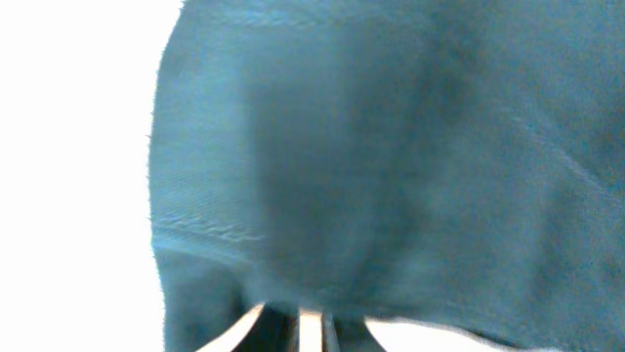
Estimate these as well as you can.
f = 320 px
Seen from the camera, pixel 44,28 lies at a depth of 7.9 cm.
A straight line from pixel 108,203 to pixel 104,191 would be 0.4 cm long.
The z-distance from the camera to pixel 159,119 is 8.7 cm.
Pixel 108,203 is at a depth of 9.1 cm.
